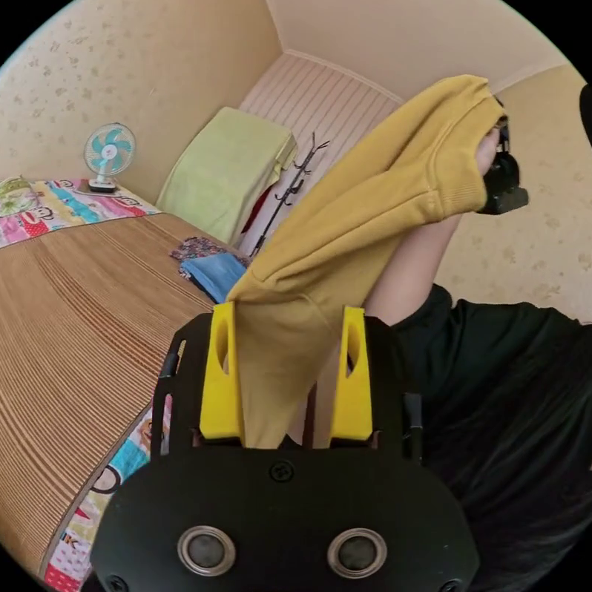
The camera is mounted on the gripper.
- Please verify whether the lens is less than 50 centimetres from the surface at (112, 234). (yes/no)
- no
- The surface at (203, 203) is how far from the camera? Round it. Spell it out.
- two hundred eighteen centimetres
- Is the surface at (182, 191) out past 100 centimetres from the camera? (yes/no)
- yes
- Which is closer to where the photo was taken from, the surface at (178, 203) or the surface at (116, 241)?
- the surface at (116, 241)
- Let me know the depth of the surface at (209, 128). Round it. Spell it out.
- one hundred ninety-four centimetres
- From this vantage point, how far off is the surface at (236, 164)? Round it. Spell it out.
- two hundred eleven centimetres
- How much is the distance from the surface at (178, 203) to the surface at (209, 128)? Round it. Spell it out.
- one hundred one centimetres
